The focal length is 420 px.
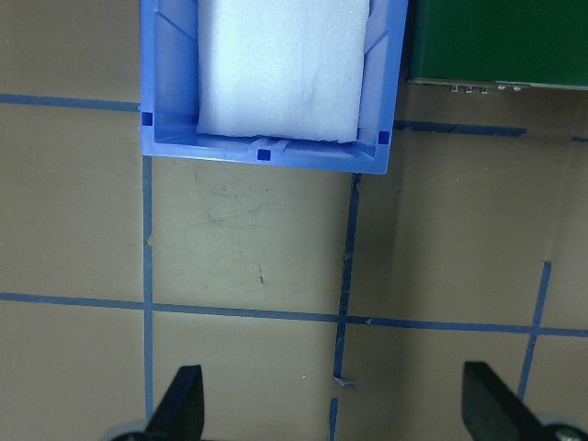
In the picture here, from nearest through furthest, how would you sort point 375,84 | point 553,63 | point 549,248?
point 375,84 → point 553,63 → point 549,248

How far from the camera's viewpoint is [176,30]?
0.367 meters

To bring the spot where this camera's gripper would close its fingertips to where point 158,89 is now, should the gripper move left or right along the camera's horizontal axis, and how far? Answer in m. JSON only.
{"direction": "left", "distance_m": 0.123}

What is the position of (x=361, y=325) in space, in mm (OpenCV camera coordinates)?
(78, 130, 520)

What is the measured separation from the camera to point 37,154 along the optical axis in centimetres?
47.2

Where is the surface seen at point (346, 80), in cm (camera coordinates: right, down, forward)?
(5.0, -14.1, 43.1)

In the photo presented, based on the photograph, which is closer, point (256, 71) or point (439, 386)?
point (256, 71)

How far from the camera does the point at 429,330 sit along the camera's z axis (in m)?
0.522

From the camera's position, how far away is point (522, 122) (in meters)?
0.463

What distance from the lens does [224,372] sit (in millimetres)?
535

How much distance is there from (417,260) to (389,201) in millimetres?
80

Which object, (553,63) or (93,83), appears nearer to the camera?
(553,63)

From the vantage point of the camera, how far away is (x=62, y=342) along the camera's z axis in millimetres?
527

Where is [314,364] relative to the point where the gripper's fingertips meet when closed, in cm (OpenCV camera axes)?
(0.9, 12.3, 37.2)

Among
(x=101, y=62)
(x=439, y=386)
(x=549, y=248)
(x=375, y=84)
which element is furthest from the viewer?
(x=439, y=386)

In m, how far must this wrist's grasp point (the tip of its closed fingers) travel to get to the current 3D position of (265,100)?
0.332

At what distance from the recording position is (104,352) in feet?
1.737

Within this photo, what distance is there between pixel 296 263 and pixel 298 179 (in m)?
0.099

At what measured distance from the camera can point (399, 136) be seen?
1.531ft

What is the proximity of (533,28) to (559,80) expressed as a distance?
54 millimetres

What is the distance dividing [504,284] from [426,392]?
0.556ft

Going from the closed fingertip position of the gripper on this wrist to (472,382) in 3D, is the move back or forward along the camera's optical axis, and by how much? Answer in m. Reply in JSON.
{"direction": "back", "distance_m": 0.024}

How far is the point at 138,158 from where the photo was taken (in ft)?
1.551

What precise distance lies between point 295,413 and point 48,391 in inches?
12.55

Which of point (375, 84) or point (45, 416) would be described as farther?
point (45, 416)

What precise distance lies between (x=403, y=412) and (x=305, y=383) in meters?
0.134

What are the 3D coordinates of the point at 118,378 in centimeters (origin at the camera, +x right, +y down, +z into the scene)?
(-22.8, 20.2, 53.8)
